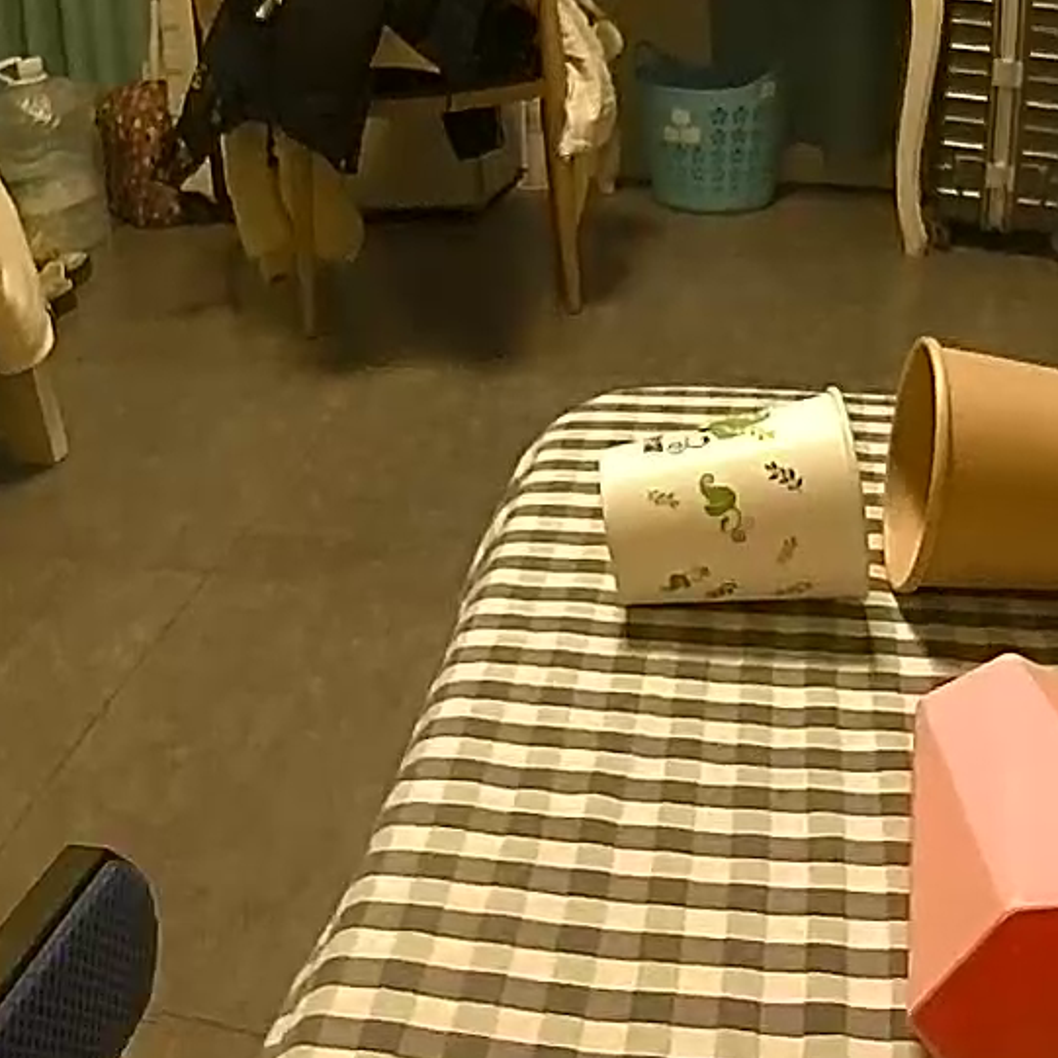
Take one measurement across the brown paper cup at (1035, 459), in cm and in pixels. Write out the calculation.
Actual size ≈ 7.6 cm
Opposite edges: (1018, 594), (1047, 367)
Size in the image = √((1047 - 1018)² + (594 - 367)²) = 229 px
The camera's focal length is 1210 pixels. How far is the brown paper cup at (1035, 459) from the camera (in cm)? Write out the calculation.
Distance from the camera = focal length × actual size / size in the image = 1210 × 7.6 / 229 = 40.2 cm
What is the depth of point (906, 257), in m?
2.29
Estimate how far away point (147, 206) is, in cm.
257.7
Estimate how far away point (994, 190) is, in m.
2.25
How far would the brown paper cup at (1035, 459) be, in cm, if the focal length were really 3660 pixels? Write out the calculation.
Distance from the camera = focal length × actual size / size in the image = 3660 × 7.6 / 229 = 121.5 cm
